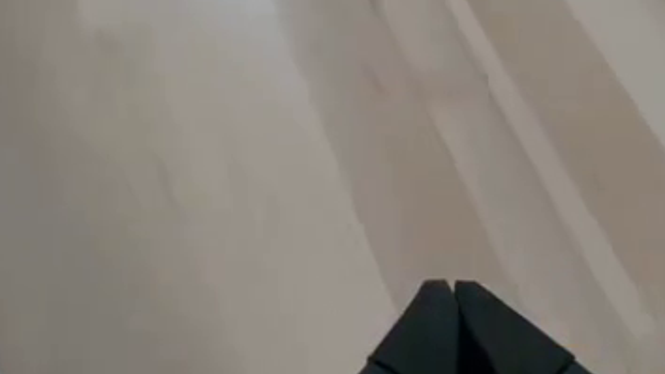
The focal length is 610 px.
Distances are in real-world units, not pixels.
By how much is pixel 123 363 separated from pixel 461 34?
218 mm

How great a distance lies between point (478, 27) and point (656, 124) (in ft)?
0.331

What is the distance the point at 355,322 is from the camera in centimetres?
24.6

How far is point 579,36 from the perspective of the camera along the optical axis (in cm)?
30.5

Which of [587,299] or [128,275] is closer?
[587,299]

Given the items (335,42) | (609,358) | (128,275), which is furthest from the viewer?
(335,42)

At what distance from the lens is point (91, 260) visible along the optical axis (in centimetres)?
27.1

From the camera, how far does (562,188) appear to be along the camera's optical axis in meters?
0.265

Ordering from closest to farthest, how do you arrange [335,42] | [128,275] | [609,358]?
[609,358] → [128,275] → [335,42]

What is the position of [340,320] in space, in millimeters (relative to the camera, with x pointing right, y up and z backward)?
(4, -53, -246)

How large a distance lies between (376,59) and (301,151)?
0.209 ft

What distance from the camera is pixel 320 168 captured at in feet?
0.925

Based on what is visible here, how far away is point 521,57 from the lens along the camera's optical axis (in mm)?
302

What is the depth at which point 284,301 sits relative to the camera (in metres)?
0.253

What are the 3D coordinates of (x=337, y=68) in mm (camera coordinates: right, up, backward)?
(3, 58, -309)

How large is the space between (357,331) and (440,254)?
0.047m

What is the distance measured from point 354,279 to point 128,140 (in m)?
0.128

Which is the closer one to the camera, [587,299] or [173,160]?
[587,299]

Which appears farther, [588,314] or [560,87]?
[560,87]

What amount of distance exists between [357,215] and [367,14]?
118 mm

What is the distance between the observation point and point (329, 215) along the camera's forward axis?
27.0 centimetres

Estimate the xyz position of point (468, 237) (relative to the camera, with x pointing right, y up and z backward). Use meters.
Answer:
(0.058, -0.022, -0.258)

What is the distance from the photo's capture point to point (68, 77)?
321mm
